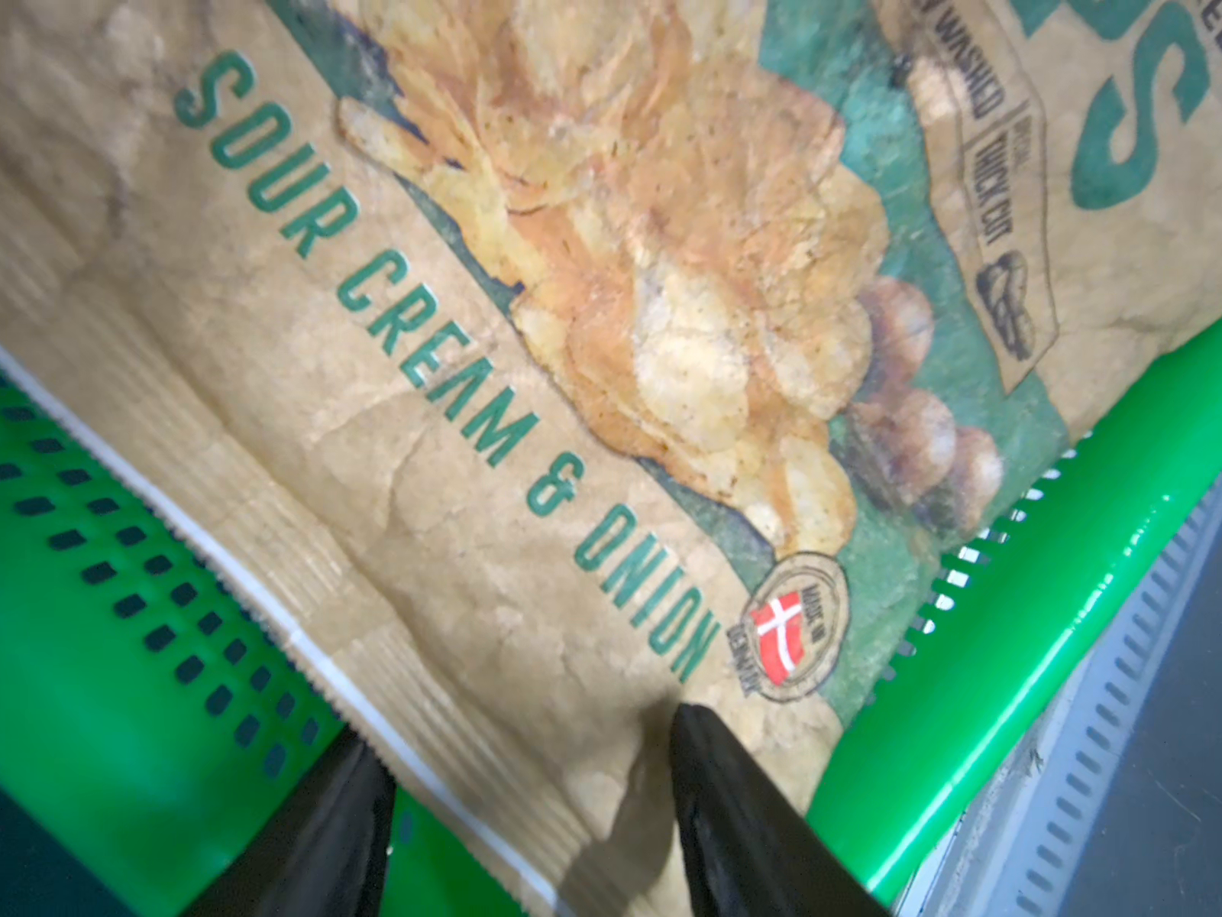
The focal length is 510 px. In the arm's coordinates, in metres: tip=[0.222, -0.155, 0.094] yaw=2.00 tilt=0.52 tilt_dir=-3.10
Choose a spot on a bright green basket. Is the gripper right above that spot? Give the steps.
Bright green basket: pixel (47, 555)
Where the gripper would land: (536, 735)
Error right in the image ≈ -0.075 m
Error up in the image ≈ 0.035 m
Image right, in the arm's axes = (cos(yaw), sin(yaw)) = (cos(2.00), sin(2.00)) = (-0.416, 0.909)
Image up, in the arm's axes = (-sin(yaw), cos(yaw)) = (-0.909, -0.416)
Move = error right × image right + error up × image up = -0.075 × (-0.416, 0.909) + 0.035 × (-0.909, -0.416) = (-0.001, -0.083) m
New position = tip + move = (0.222, -0.155) + (-0.001, -0.083) = (0.221, -0.238) m
Length of the move = √((-0.001)² + (-0.083)²) = 0.083 m
Lined up (within 0.02 m)? 0.083 ≥ 0.02, so no
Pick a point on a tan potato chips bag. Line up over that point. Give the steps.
Tan potato chips bag: pixel (524, 333)
Where the gripper would land: (536, 735)
Error right in the image ≈ -0.003 m
Error up in the image ≈ 0.067 m
Image right, in the arm's axes = (cos(yaw), sin(yaw)) = (cos(2.00), sin(2.00)) = (-0.416, 0.909)
Image up, in the arm's axes = (-sin(yaw), cos(yaw)) = (-0.909, -0.416)
Move = error right × image right + error up × image up = -0.003 × (-0.416, 0.909) + 0.067 × (-0.909, -0.416) = (-0.060, -0.031) m
New position = tip + move = (0.222, -0.155) + (-0.060, -0.031) = (0.162, -0.186) m
Length of the move = √((-0.060)² + (-0.031)²) = 0.068 m
Already lined up (within 0.02 m)? 0.068 ≥ 0.02, so no
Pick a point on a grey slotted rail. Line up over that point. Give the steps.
Grey slotted rail: pixel (1118, 754)
Where the gripper would land: (536, 735)
Error right in the image ≈ 0.299 m
Error up in the image ≈ -0.087 m
Image right, in the arm's axes = (cos(yaw), sin(yaw)) = (cos(2.00), sin(2.00)) = (-0.416, 0.909)
Image up, in the arm's axes = (-sin(yaw), cos(yaw)) = (-0.909, -0.416)
Move = error right × image right + error up × image up = 0.299 × (-0.416, 0.909) + (-0.087) × (-0.909, -0.416) = (-0.045, 0.308) m
New position = tip + move = (0.222, -0.155) + (-0.045, 0.308) = (0.177, 0.153) m
Length of the move = √((-0.045)² + 0.308²) = 0.311 m
Already lined up (within 0.02 m)? 0.311 ≥ 0.02, so no
